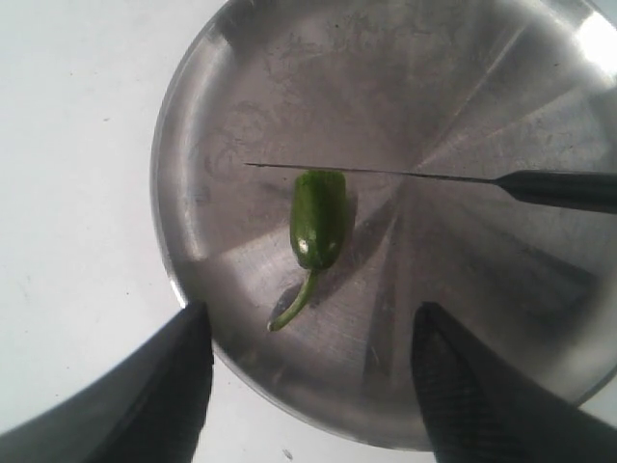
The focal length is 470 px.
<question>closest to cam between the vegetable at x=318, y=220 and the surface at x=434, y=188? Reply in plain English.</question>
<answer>It's the vegetable at x=318, y=220.</answer>
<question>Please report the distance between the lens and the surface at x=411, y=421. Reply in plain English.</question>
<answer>Roughly 9 inches.</answer>
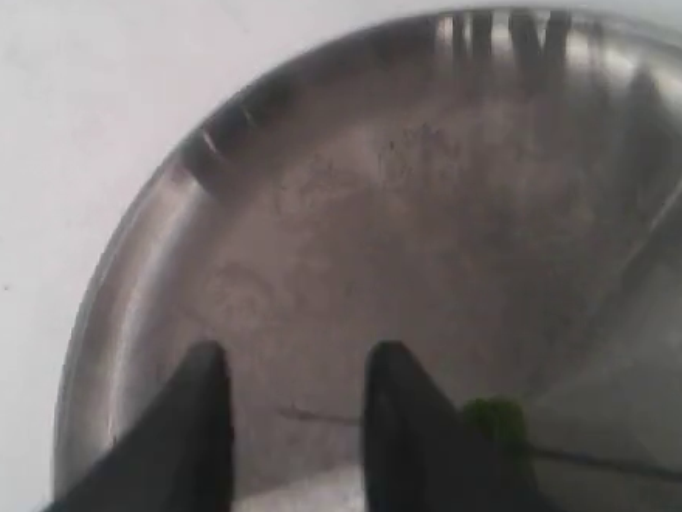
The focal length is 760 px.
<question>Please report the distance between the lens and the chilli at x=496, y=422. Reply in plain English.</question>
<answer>Roughly 9 inches.</answer>
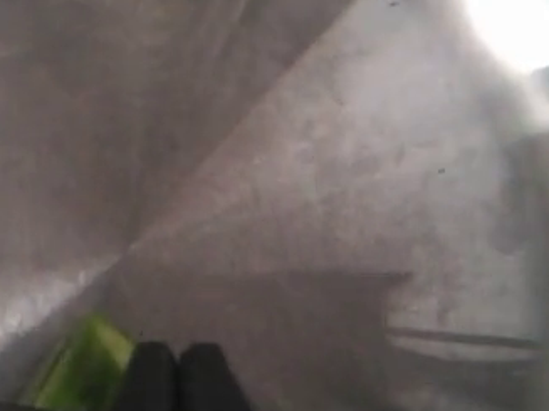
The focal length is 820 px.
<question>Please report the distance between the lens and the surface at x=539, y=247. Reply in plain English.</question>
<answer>Roughly 9 inches.</answer>
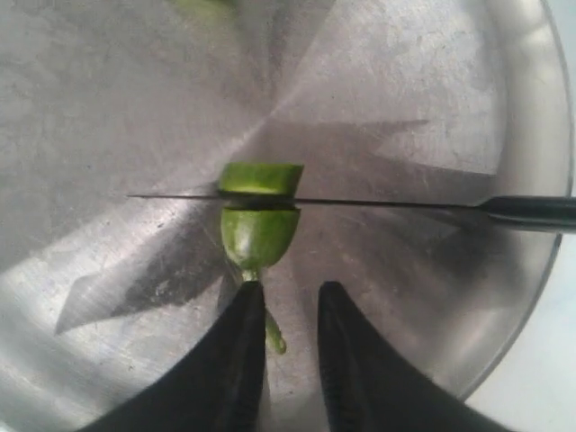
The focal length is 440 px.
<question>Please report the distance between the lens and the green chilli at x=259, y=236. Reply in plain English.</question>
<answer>Roughly 5 inches.</answer>
